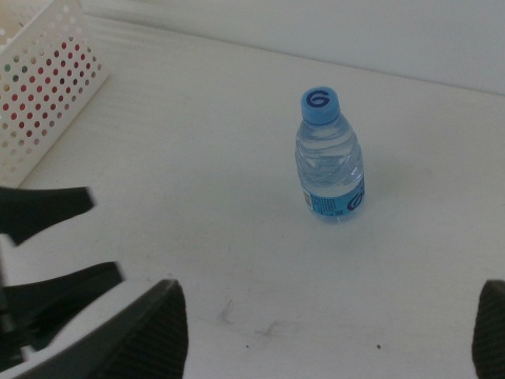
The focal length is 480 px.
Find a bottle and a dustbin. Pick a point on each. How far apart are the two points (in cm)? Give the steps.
Bottle: pixel (330, 158), depth ~ 41.0 cm
Dustbin: pixel (25, 78), depth ~ 54.2 cm
Gap across the image ~ 35.2 cm
Depth gap = 54.2 - 41.0 = 13.2 cm
Straight-line distance = sqrt(gap across the image**2 + depth gap**2) = sqrt(35.2**2 + 13.2**2) = 37.6 cm
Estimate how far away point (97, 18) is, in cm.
76.6
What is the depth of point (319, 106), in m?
0.384
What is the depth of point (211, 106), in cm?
62.8
